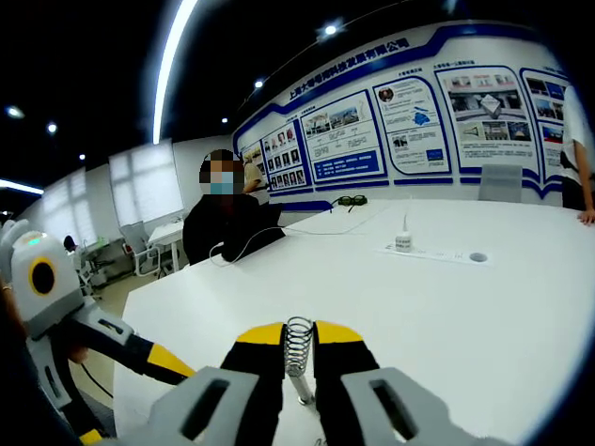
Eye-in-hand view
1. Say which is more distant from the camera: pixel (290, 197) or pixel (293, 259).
pixel (290, 197)
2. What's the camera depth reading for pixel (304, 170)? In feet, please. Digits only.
9.9
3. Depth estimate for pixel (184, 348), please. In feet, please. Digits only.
0.7
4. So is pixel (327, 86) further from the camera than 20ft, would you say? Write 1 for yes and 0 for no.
0
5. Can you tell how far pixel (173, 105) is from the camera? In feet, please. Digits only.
8.9
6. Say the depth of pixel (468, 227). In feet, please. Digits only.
1.3
